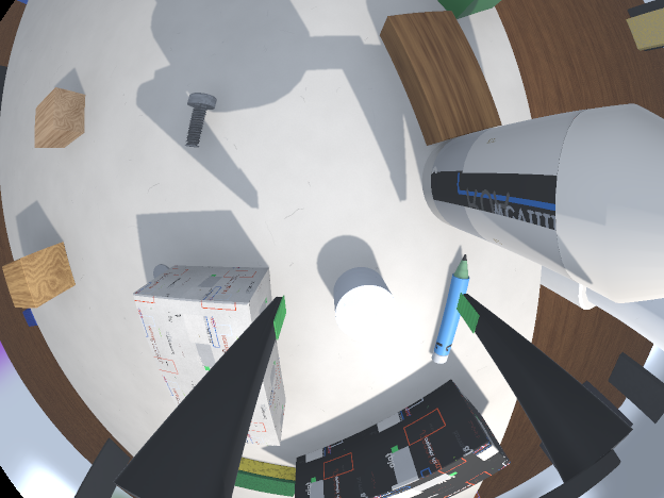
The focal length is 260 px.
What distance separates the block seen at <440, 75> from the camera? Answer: The camera is 4.5 inches from the block seen at <440, 75>.
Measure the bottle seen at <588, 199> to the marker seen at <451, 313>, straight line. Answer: 5.8 inches or so.
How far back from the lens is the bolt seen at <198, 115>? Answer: Its depth is about 5.1 inches.
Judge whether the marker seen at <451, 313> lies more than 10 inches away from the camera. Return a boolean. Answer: False
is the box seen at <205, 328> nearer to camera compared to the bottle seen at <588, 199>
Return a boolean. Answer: False
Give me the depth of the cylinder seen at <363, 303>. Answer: Around 5.7 inches.
